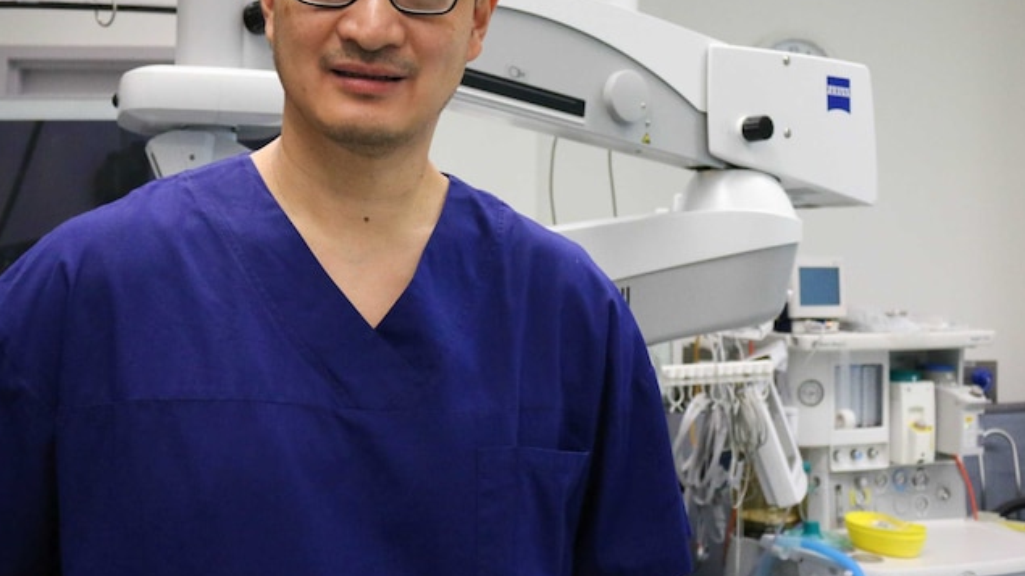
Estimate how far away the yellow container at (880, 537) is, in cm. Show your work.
Edge pixels: (844, 523), (924, 545)
Real span ≈ 21.0 cm
Apparent span = √((924 − 844)² + (545 − 523)²) = 83 px
Focal length ≈ 900 px
Distance = focal length × real span ÷ apparent span = 900 × 21.0 ÷ 83 = 227.7 cm
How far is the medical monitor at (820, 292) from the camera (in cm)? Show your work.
Edge pixels: (818, 259), (818, 319)
Real span ≈ 17.1 cm
Apparent span = 319 − 259 = 60 px
Distance = focal length × real span ÷ apparent span = 900 × 17.1 ÷ 60 = 256.5 cm
